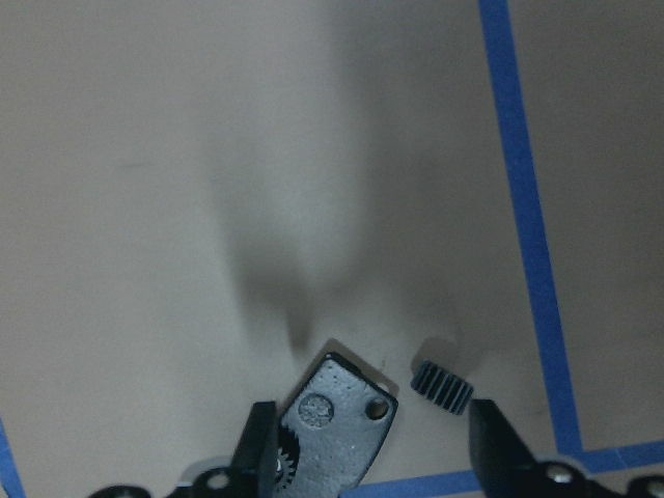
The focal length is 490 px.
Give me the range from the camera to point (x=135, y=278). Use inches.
7.8 inches.
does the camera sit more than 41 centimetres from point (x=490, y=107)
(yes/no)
No.
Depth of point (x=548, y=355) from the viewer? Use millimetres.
193 millimetres.
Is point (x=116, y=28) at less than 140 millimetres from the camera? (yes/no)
No.
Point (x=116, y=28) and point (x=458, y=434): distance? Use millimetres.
207 millimetres.
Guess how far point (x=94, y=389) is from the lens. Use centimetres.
21.1 centimetres.
